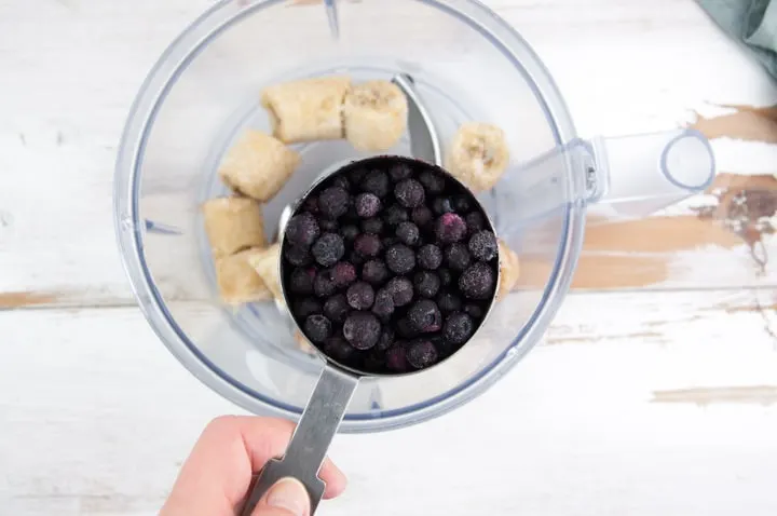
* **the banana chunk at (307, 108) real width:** 2.7cm
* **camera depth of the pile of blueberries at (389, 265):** 42.3cm
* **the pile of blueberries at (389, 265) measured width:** 8.4cm
